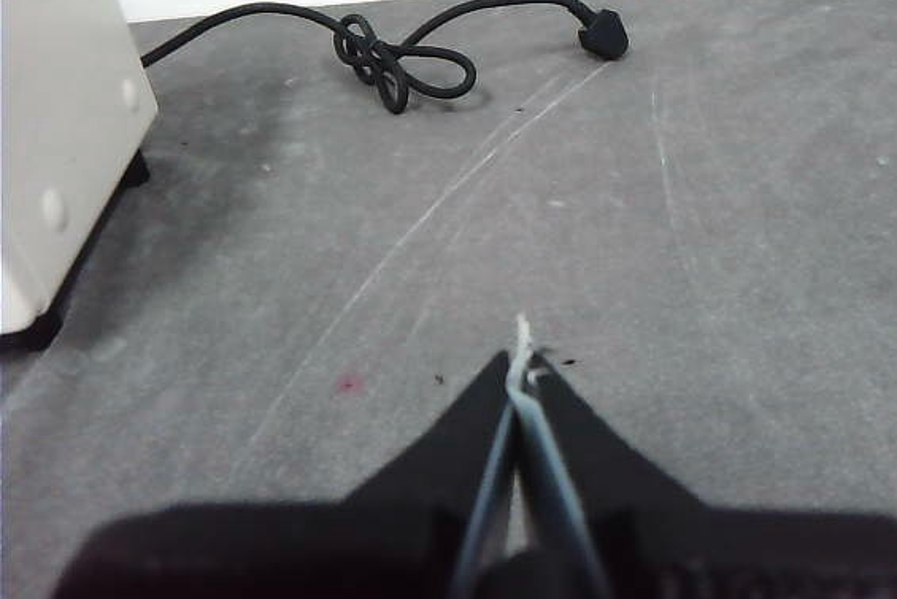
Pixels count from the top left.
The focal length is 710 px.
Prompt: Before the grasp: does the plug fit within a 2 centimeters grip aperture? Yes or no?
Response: No.

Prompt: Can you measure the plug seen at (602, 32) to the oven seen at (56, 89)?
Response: 34.9 centimeters.

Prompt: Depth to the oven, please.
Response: 31.5 centimeters.

